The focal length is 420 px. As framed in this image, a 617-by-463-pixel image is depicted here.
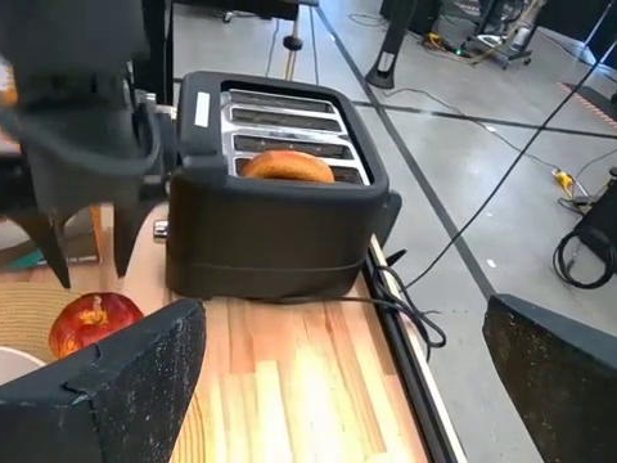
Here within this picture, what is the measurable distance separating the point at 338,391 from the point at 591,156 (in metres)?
3.658

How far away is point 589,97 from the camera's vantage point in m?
4.451

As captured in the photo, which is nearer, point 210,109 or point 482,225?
point 210,109

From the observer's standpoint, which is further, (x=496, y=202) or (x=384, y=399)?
(x=496, y=202)

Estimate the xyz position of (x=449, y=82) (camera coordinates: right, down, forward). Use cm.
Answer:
(126.6, -133.4, 374.5)

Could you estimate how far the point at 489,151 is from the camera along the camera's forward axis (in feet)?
9.536

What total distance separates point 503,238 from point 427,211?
0.417 m

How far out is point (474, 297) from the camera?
5.842ft

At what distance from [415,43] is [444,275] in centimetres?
339.8

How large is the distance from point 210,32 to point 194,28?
12.5 cm

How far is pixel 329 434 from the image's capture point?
39.9 cm

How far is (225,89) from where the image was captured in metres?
0.519

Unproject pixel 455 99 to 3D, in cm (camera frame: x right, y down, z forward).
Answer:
(123.3, -110.2, 348.8)

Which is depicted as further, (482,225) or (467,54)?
(467,54)

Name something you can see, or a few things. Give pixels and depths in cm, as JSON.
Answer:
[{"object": "apple", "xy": [97, 323], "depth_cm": 33.6}, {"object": "toast round", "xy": [287, 166], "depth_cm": 41.2}]

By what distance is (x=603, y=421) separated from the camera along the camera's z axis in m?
0.071

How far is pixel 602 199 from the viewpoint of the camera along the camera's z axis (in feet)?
6.994

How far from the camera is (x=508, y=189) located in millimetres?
2562
